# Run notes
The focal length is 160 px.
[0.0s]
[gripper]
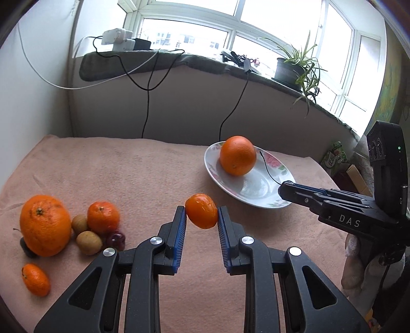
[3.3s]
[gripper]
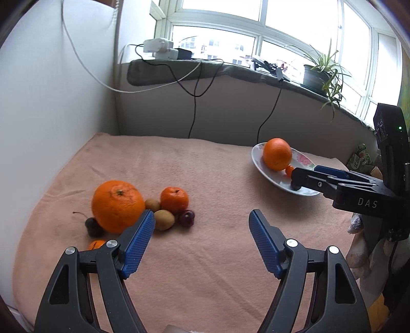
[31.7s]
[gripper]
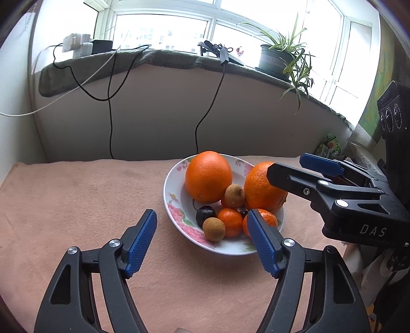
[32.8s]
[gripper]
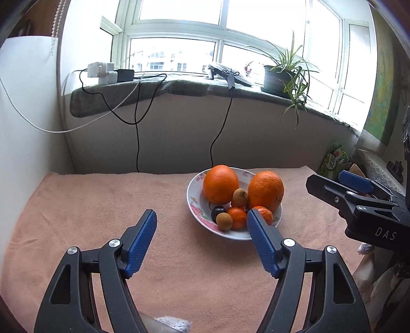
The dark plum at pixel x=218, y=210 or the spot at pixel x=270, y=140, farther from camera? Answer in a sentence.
The spot at pixel x=270, y=140, it's more distant.
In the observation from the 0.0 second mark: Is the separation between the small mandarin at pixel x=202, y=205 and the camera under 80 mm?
no
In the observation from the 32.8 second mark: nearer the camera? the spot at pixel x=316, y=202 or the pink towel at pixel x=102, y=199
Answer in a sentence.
The pink towel at pixel x=102, y=199 sits closer.
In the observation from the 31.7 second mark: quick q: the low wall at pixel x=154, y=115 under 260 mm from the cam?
no
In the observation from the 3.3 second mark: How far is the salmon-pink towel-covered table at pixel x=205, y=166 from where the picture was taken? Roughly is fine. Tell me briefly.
Roughly 307 mm.
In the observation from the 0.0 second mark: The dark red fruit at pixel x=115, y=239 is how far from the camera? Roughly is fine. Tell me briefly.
136 mm.
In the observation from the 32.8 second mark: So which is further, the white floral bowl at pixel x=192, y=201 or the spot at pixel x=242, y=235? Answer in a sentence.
The white floral bowl at pixel x=192, y=201 sits farther back.
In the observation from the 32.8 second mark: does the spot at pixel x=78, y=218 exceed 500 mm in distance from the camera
no
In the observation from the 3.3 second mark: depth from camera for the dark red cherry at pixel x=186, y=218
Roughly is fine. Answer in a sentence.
The depth is 198 mm.
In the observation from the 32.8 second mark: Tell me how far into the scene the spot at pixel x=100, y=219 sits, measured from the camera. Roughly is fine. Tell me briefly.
Estimated at 228 mm.
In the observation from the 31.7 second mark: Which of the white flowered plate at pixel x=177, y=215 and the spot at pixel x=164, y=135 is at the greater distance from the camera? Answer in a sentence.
The spot at pixel x=164, y=135 is the more distant one.
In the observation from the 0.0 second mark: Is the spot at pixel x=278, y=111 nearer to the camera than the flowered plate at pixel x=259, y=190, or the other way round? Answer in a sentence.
It's the flowered plate at pixel x=259, y=190.
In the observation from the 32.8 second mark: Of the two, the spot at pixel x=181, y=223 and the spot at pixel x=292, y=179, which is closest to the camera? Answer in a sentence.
The spot at pixel x=181, y=223 is in front.
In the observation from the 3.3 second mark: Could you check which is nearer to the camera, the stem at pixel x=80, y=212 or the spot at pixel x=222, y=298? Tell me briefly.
The spot at pixel x=222, y=298, by the look of it.
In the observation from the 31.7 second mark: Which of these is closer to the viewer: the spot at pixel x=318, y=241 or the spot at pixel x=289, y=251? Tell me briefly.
The spot at pixel x=289, y=251, I think.
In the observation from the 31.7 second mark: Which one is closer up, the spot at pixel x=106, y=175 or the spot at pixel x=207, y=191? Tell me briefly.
Going with the spot at pixel x=207, y=191.
